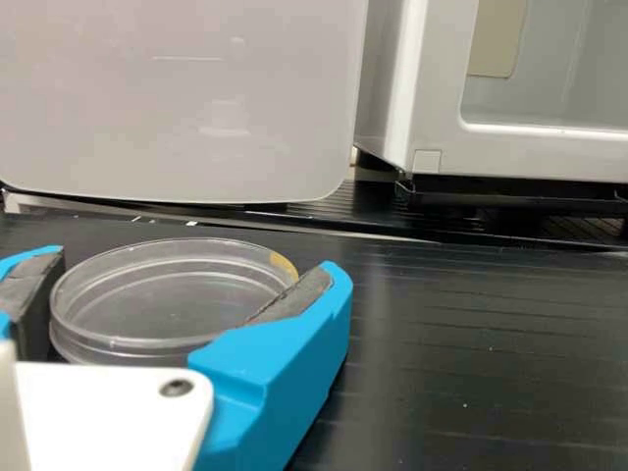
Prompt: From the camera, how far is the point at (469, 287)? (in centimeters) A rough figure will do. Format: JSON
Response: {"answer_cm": 23}

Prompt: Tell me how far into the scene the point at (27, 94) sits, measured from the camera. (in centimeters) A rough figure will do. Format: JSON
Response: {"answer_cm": 33}

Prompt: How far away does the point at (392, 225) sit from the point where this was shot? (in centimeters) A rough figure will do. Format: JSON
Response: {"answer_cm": 34}

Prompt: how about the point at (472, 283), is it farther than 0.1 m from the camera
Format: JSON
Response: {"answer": true}

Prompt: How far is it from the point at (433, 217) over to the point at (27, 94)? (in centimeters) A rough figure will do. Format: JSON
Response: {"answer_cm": 32}

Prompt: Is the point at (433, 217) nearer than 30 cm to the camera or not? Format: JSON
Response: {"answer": false}

